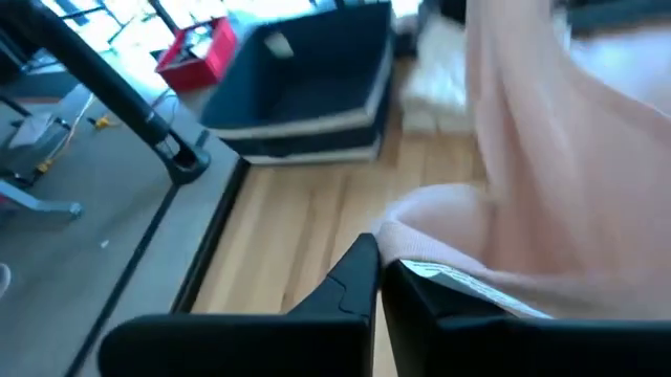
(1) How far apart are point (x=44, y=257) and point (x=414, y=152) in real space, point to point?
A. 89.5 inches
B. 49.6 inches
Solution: A. 89.5 inches
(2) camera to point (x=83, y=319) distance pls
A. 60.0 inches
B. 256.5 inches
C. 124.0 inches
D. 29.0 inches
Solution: A. 60.0 inches
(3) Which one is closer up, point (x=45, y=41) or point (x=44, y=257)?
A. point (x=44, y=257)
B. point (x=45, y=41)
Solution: B. point (x=45, y=41)
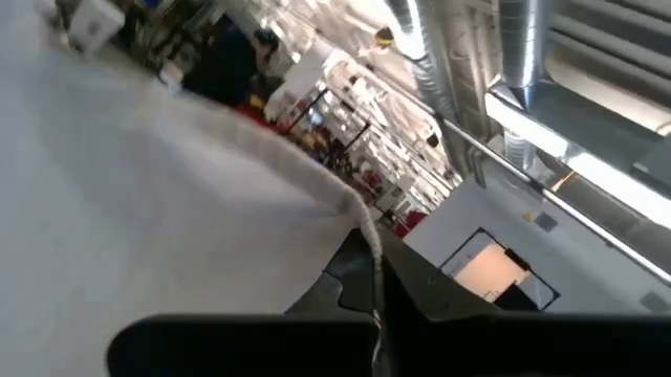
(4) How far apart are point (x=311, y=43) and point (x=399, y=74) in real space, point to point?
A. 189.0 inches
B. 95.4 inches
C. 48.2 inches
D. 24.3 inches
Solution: C. 48.2 inches
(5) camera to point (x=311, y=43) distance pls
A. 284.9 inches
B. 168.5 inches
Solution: B. 168.5 inches
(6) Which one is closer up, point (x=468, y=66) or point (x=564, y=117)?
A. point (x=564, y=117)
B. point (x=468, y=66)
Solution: A. point (x=564, y=117)
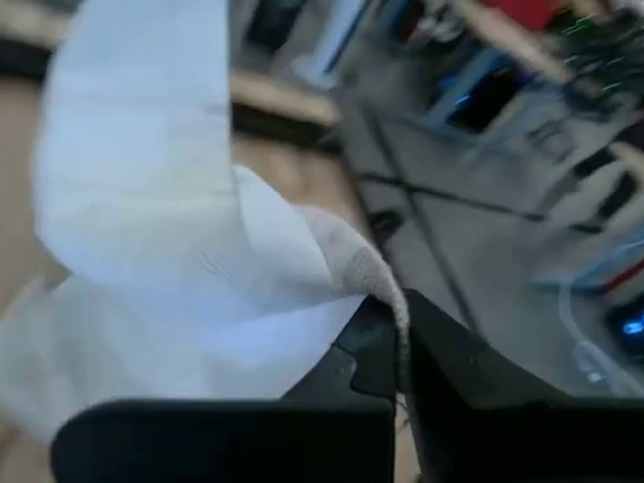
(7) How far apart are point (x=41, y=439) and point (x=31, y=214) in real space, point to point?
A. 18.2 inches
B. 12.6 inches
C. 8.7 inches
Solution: C. 8.7 inches
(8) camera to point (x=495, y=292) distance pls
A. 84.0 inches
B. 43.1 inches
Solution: A. 84.0 inches
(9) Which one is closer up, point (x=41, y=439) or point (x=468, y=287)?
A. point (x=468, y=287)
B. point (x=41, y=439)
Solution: B. point (x=41, y=439)
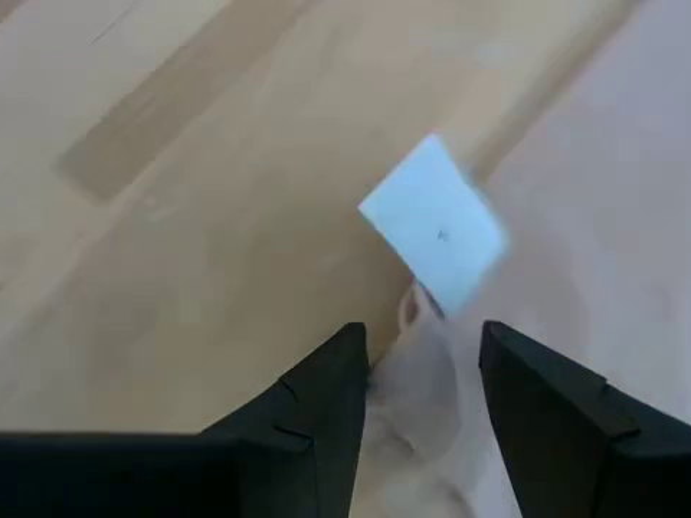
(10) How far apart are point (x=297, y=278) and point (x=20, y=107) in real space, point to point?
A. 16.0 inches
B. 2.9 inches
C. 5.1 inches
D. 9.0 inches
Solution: B. 2.9 inches
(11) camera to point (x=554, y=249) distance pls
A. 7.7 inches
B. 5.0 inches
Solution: B. 5.0 inches
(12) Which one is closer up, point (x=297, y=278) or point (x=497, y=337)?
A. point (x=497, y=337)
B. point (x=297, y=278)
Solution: A. point (x=497, y=337)
